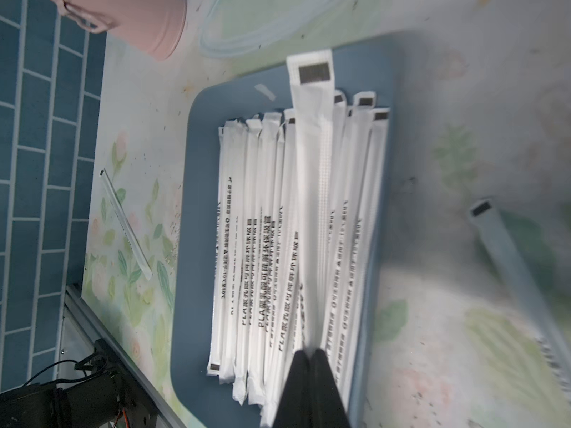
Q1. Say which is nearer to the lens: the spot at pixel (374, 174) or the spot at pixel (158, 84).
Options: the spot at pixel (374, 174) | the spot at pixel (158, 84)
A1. the spot at pixel (374, 174)

